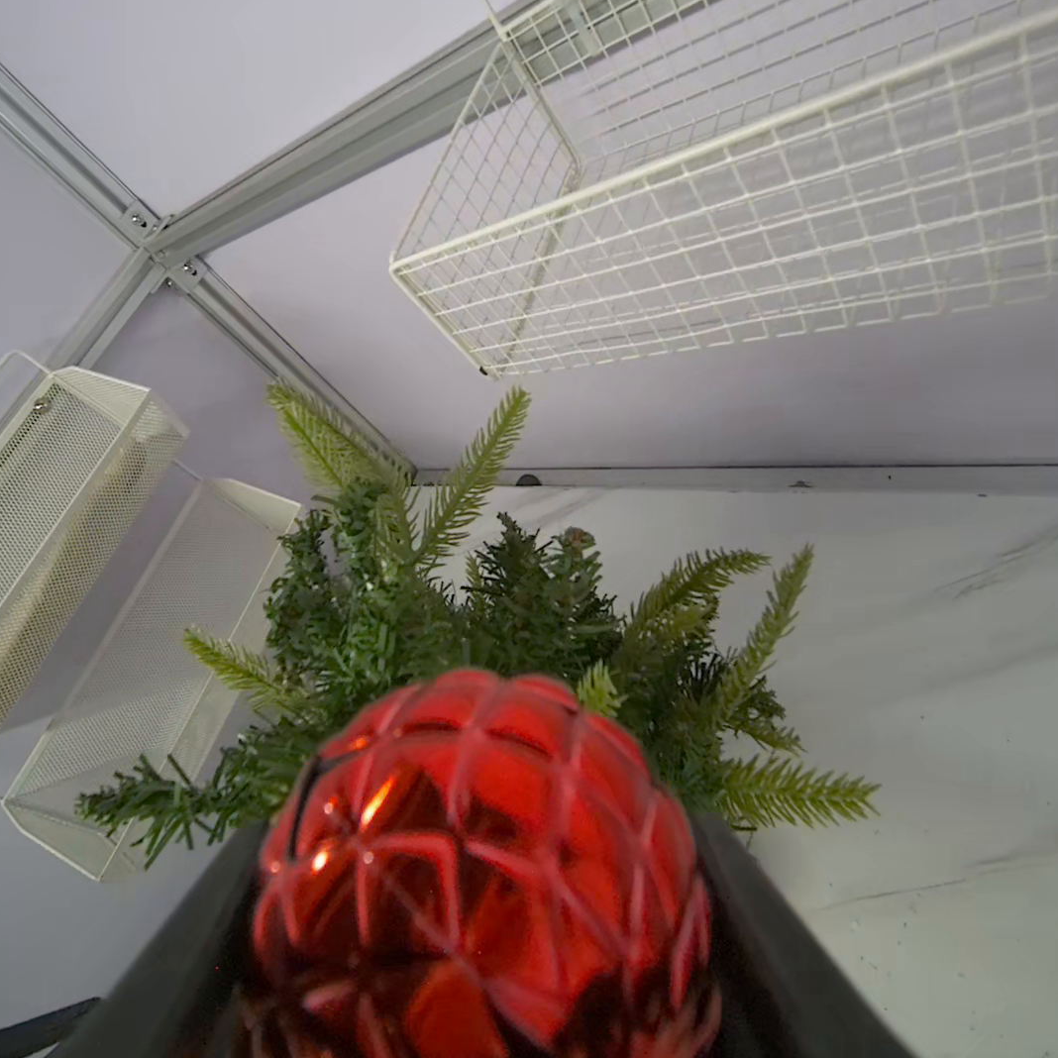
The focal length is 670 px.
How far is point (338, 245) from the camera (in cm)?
59.4
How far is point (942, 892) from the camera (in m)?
0.369
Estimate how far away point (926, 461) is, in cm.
51.1
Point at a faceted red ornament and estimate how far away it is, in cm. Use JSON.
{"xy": [480, 910], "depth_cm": 6.3}
